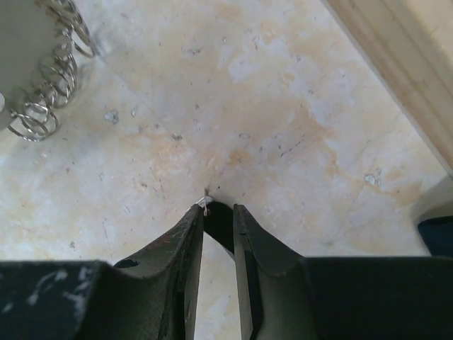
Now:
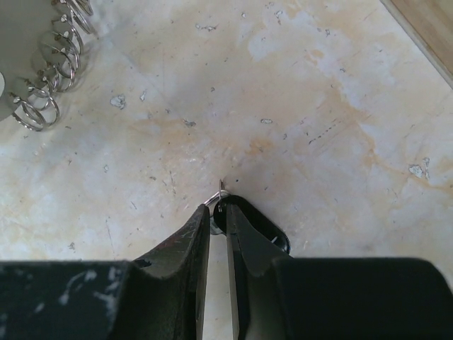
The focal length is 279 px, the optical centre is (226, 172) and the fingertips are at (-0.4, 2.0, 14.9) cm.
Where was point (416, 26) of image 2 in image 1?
[373, 57]
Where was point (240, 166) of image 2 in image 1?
[221, 175]
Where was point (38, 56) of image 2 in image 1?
[37, 75]
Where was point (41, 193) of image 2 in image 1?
[42, 198]
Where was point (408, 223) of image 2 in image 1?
[362, 223]
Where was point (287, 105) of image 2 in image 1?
[262, 121]
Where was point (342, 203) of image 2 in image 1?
[309, 206]
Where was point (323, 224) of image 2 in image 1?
[292, 224]
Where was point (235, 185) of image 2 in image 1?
[217, 191]
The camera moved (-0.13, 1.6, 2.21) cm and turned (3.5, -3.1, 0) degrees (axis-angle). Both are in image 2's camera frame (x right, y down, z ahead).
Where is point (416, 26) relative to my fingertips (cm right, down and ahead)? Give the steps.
In image 1: (373, 57)
Lens distortion: small
Corrected for the turn = (373, 57) rotated by (-3.5, 3.1, 0) degrees = (389, 73)
Shift in y = 73 − 26 = 47 px
Pixels from centre = 73 − 172 = -99 px
Depth = (focal length × move down − pixels from centre × move ahead) ÷ shift = (279 × 1.6 − (-99) × 2.21) ÷ 47 = (446.4 − (-218.79)) ÷ 47 = 665.19 ÷ 47 = 14.2 cm
Right of the camera ≈ 9.9 cm
Down from the camera ≈ -7.6 cm
Offset = (right, down, depth) − fingertips = (9.9, -7.6, 14.2) − (-0.4, 2.0, 14.9) = (10.3, -9.6, -0.7) cm
Would closing now pinch that exact spot? no
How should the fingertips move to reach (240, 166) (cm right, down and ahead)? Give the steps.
In image 1: (221, 175)
Lens distortion: small
Corrected for the turn = (221, 175) rotated by (-3.5, 3.1, 0) degrees = (236, 192)
Shift in y = 192 − 166 = 26 px
Pixels from centre = 192 − 172 = 20 px
Depth = (focal length × move down − pixels from centre × move ahead) ÷ shift = (279 × 1.6 − 20 × 2.21) ÷ 26 = (446.4 − 44.2) ÷ 26 = 402.2 ÷ 26 = 15.5 cm
Right of the camera = (x − centre x) × depth ÷ focal length = (240 − 226) × 15.5 ÷ 279 = 0.8 cm
Down from the camera = (y − centre y) × depth ÷ focal length = (166 − 172) × 15.5 ÷ 279 = -0.3 cm
Offset = (right, down, depth) − fingertips = (0.8, -0.3, 15.5) − (-0.4, 2.0, 14.9) = (1.2, -2.3, 0.6) cm
Would closing now pinch that exact spot? no
